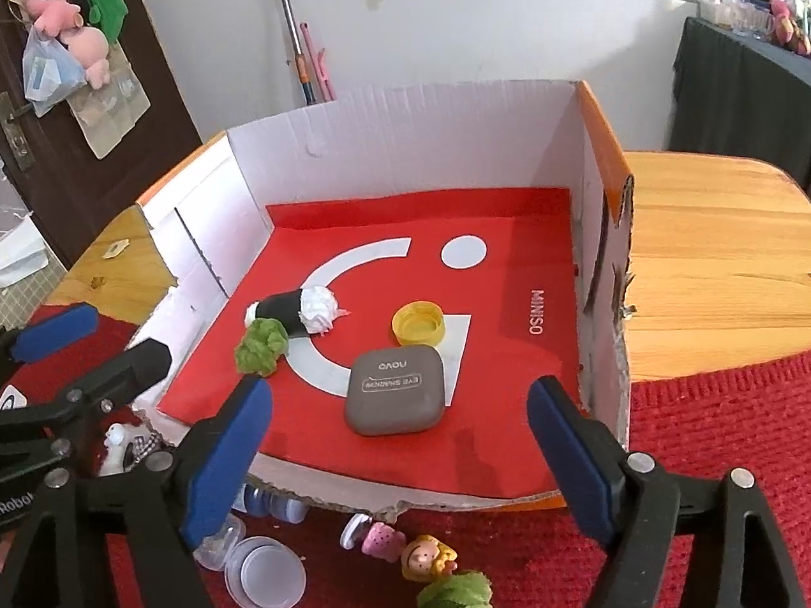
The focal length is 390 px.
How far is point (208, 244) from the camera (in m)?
0.28
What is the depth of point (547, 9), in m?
0.87
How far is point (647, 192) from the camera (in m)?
0.29
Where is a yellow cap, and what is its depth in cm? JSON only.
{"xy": [419, 319], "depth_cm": 23.3}
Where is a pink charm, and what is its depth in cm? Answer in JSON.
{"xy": [384, 544], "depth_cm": 14.0}
